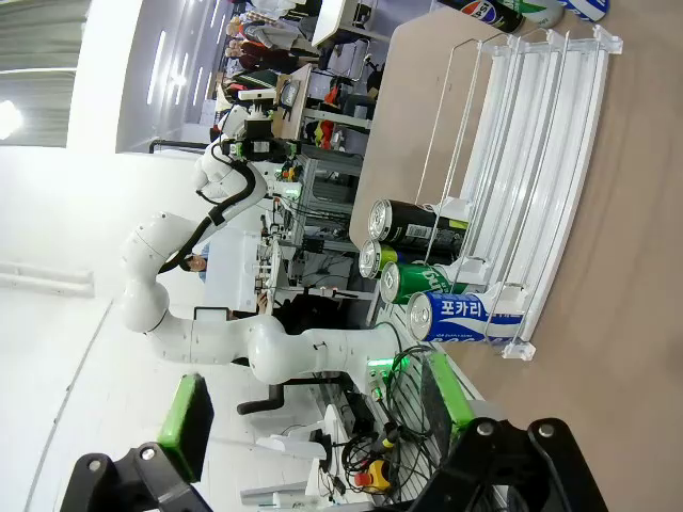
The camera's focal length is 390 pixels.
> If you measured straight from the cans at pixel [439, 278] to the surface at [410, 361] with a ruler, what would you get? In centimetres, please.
About 52.8 centimetres
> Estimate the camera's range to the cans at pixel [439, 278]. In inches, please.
About 18.3 inches
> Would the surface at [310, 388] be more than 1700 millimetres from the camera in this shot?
Yes
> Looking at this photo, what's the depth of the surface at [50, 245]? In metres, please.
About 3.513 metres
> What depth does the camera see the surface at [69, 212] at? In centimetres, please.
About 351.6 centimetres
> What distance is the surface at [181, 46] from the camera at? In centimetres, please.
About 453.3 centimetres
